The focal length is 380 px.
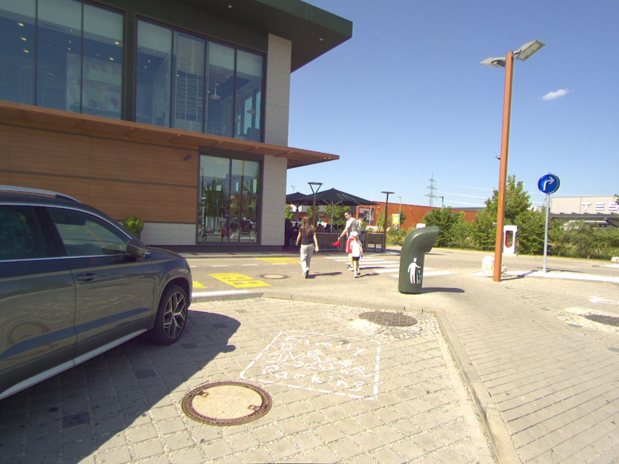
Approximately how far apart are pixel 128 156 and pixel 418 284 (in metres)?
10.2

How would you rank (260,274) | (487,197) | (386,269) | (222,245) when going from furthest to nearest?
(487,197)
(222,245)
(386,269)
(260,274)

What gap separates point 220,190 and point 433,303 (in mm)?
30593

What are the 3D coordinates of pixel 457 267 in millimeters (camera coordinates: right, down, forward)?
(4770, 1110, 12553)

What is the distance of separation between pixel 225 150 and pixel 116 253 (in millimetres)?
11836

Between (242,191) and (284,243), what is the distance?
10356 mm

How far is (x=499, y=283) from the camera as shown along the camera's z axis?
31.9ft

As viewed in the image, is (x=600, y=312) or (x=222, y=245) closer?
(x=600, y=312)

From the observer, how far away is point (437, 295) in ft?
25.2

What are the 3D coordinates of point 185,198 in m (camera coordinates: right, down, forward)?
(-4.61, -1.18, 13.98)

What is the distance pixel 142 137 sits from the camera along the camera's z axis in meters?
13.0

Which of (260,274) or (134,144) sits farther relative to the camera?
(134,144)

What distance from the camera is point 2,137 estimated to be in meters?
10.9

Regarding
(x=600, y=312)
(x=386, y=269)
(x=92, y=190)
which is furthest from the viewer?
(x=92, y=190)

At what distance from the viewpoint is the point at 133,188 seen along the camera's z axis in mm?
12945

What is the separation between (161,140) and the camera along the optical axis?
44.1 ft

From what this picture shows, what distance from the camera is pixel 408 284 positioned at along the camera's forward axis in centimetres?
776

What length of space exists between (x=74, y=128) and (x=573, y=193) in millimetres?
88005

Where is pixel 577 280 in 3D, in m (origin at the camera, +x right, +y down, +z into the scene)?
(7.53, 1.32, 11.08)

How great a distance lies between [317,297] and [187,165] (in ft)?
30.2

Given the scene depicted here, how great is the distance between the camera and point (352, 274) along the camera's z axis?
1025 cm

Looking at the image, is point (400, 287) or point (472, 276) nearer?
point (400, 287)

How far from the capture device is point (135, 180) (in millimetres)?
12996
